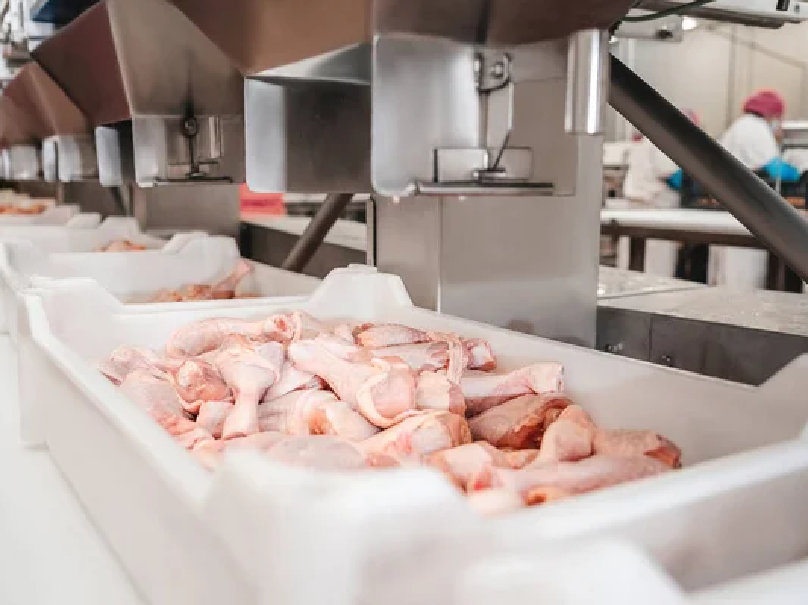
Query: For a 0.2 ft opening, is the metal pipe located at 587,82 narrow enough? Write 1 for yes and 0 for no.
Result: 1
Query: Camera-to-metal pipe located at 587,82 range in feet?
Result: 4.0 ft.
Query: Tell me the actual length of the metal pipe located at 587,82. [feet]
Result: 0.3 ft.
